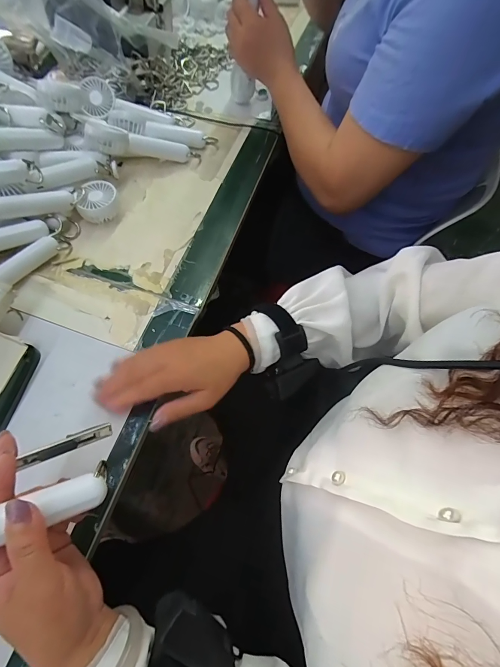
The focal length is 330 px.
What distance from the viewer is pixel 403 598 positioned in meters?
0.183

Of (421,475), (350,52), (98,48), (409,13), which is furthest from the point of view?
(98,48)

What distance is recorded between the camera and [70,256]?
420 mm

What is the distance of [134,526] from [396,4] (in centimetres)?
109.1

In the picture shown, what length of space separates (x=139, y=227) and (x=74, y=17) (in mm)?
388

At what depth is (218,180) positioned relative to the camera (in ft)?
1.698

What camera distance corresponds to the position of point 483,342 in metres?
0.229

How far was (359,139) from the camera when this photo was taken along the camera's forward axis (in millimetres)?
430

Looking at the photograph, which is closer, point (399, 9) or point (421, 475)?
point (421, 475)

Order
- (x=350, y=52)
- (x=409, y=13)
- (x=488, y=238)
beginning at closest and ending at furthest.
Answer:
(x=409, y=13) → (x=350, y=52) → (x=488, y=238)

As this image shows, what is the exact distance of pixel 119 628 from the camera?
22.9 cm

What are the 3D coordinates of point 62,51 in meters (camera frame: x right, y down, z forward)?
(-0.304, -0.447, 0.519)

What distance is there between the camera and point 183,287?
0.423m

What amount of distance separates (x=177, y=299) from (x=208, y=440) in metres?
0.551

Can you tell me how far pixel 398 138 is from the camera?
413 millimetres

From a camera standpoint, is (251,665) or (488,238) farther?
(488,238)

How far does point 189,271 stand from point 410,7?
34.5 cm

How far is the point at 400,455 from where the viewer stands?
0.233 m

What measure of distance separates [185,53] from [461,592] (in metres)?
0.853

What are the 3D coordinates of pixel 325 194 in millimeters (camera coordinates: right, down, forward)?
(103, -199, 506)

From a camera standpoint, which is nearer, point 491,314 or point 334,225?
point 491,314

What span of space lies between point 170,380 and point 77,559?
0.164 m

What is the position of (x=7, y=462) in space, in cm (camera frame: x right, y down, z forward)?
(-17.5, 9.2, 21.8)
